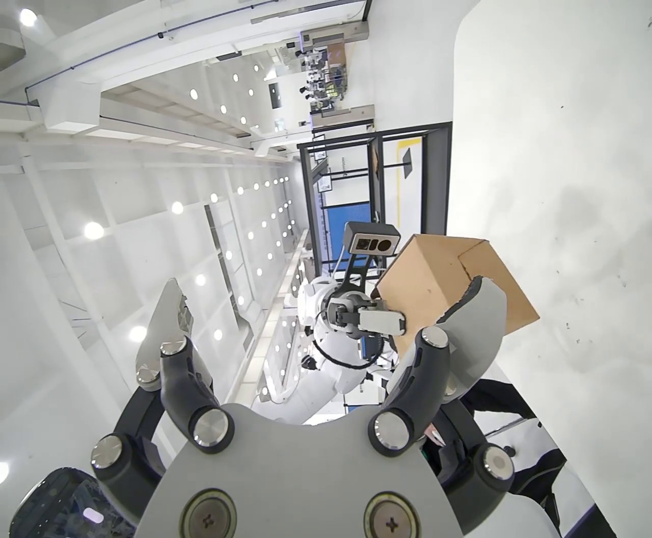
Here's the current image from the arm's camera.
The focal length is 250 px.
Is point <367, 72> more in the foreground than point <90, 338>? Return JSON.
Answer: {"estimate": false}
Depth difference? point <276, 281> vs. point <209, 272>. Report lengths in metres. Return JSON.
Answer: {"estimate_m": 1.82}
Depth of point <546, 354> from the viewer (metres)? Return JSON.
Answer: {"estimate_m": 0.31}
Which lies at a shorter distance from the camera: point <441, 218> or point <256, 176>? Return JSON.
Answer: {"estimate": "point <441, 218>"}
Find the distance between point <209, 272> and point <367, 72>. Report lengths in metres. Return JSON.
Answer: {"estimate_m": 4.38}
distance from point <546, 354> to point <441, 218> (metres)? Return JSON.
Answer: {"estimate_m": 1.08}
